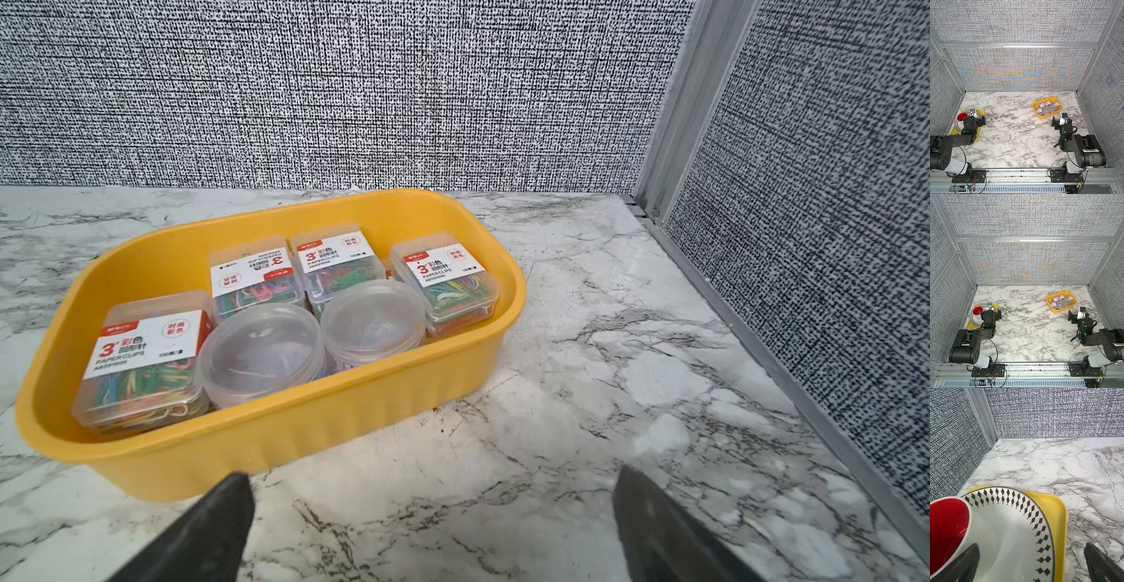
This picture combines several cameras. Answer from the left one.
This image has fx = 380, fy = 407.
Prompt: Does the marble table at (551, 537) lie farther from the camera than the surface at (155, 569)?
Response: Yes.

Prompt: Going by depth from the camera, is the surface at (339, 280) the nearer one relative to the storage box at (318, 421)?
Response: No.

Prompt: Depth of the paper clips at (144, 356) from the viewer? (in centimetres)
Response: 18.8 centimetres.

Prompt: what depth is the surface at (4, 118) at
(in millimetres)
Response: 366 millimetres.

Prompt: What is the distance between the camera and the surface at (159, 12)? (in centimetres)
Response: 33.9 centimetres.

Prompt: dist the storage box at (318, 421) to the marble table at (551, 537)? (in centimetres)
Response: 12.5 centimetres.

